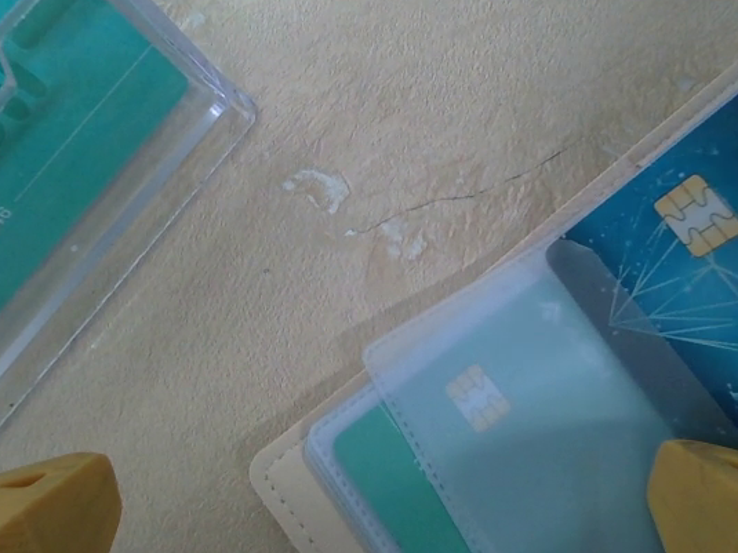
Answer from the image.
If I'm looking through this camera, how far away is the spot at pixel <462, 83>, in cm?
12.3 cm
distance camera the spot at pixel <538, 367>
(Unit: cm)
10.0 cm
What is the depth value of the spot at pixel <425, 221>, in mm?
118 mm
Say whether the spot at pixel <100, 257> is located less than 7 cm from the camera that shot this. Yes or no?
No
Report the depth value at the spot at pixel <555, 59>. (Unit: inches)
4.8 in
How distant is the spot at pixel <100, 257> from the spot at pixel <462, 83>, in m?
0.094 m
